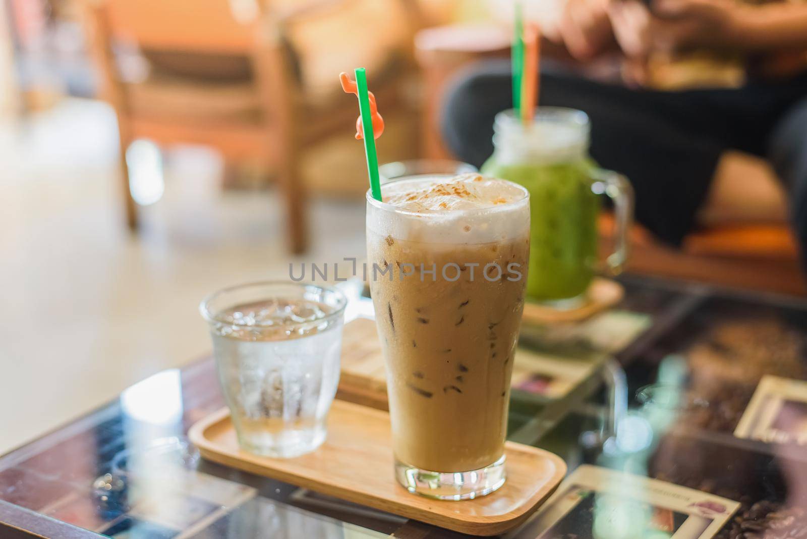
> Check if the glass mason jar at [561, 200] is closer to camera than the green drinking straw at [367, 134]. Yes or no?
no
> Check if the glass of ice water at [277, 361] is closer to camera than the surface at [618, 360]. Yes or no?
yes
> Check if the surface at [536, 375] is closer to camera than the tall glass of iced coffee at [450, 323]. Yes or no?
no
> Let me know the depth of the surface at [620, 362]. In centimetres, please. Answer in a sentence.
The surface at [620, 362] appears at a camera distance of 88.3cm.
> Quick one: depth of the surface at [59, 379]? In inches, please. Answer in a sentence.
From the viewpoint of this photo, the surface at [59, 379] is 54.5in away.
